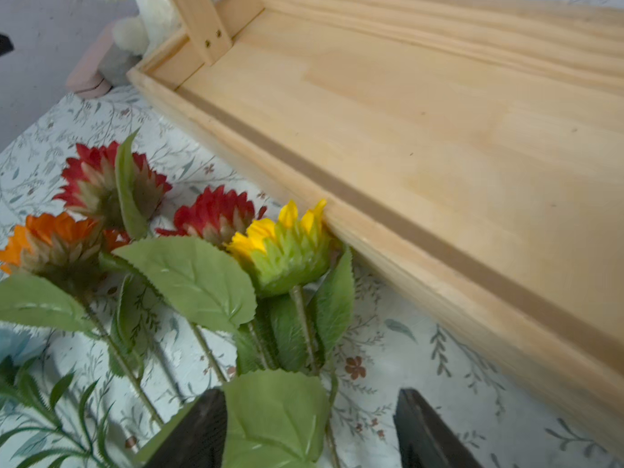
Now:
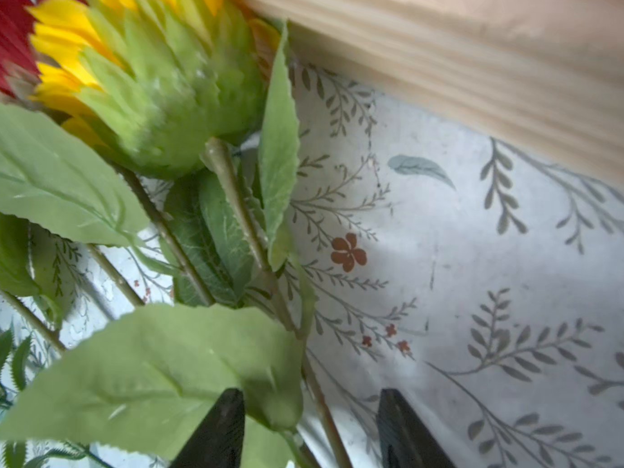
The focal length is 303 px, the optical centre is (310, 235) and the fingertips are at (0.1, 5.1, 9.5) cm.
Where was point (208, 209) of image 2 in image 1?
[277, 320]
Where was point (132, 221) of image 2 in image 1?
[240, 317]
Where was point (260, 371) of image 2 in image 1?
[308, 419]
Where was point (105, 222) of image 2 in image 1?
[223, 313]
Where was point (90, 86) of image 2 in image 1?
[259, 250]
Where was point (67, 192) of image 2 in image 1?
[210, 291]
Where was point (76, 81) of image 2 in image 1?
[251, 245]
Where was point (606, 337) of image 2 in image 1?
[486, 443]
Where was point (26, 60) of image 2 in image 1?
[215, 224]
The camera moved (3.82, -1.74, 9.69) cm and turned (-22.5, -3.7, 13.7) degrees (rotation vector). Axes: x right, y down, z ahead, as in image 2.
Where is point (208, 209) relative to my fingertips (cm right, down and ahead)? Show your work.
In image 1: (277, 320)
Lens distortion: small
Corrected for the turn = (277, 320) rotated by (22.5, 3.7, -13.7) degrees = (304, 203)
Disparity in x = 304 - 208 = 96 px
Pixels from centre = 304 - 310 = -6 px
Depth = (focal length * move right - pixels from centre * move ahead) / disparity = (303 * 3.82 - (-6) * 9.69) / 96 = (1157.46 - (-58.14)) / 96 = 1215.6 / 96 = 12.7 cm
Right of the camera = (x - centre x) * depth / focal length = (208 - 310) * 12.7 / 303 = -4.3 cm
Down from the camera = (y - centre y) * depth / focal length = (209 - 235) * 12.7 / 303 = -1.1 cm
From the fingertips = (right, down, depth) - fingertips = (-4.3, -1.1, 12.7) - (0.1, 5.1, 9.5) = (-4.4, -6.2, 3.2) cm
Between the fingers? no
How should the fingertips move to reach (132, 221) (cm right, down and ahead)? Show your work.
In image 1: (240, 317)
Lens distortion: small
Corrected for the turn = (240, 317) rotated by (22.5, 3.7, -13.7) degrees = (269, 208)
Disparity in x = 269 - 132 = 137 px
Pixels from centre = 269 - 310 = -41 px
Depth = (focal length * move right - pixels from centre * move ahead) / disparity = (303 * 3.82 - (-41) * 9.69) / 137 = (1157.46 - (-397.29)) / 137 = 1554.75 / 137 = 11.3 cm
Right of the camera = (x - centre x) * depth / focal length = (132 - 310) * 11.3 / 303 = -6.6 cm
Down from the camera = (y - centre y) * depth / focal length = (221 - 235) * 11.3 / 303 = -0.5 cm
From the fingertips = (right, down, depth) - fingertips = (-6.6, -0.5, 11.3) - (0.1, 5.1, 9.5) = (-6.7, -5.6, 1.8) cm
Between the fingers? no
